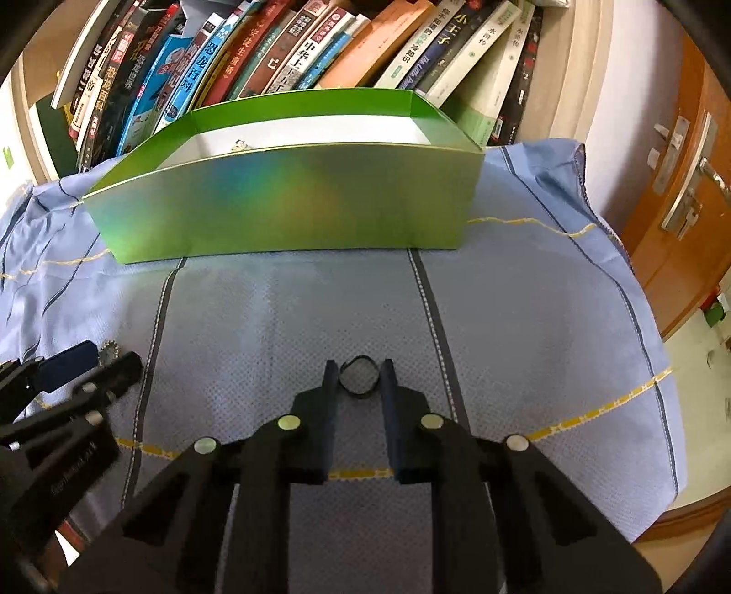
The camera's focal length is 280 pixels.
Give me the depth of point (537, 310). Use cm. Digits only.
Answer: 15.4
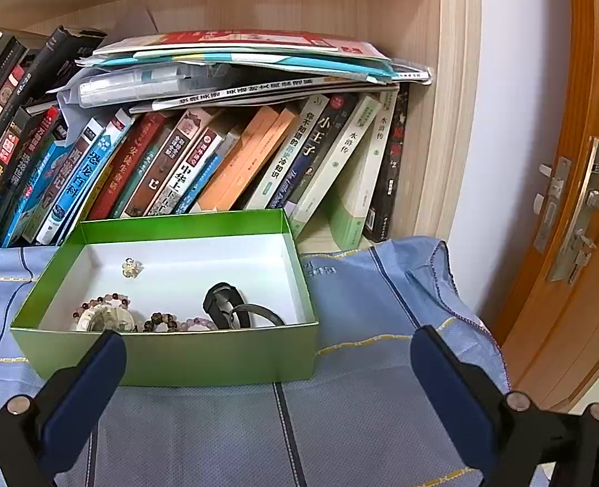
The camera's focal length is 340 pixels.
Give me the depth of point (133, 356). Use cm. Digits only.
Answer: 24.4
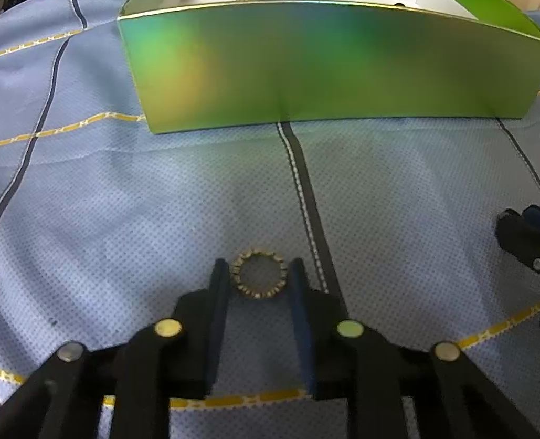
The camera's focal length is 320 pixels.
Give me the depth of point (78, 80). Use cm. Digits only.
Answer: 19.4
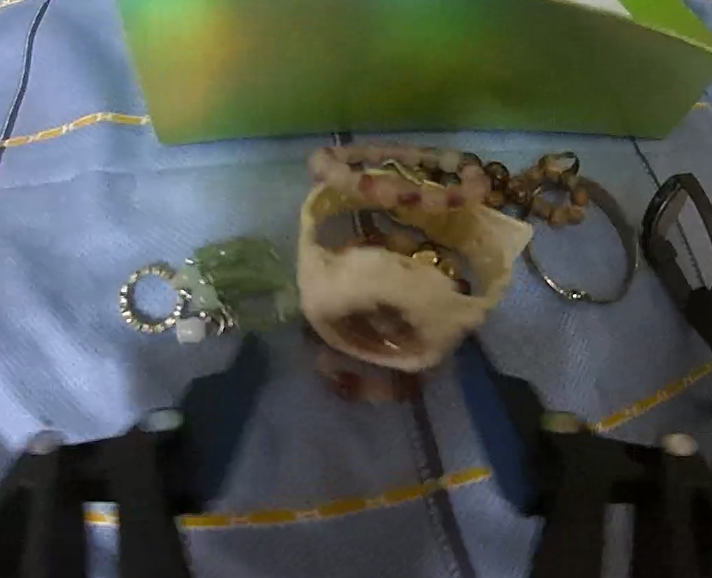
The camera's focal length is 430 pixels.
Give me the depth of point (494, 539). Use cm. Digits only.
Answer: 11.7
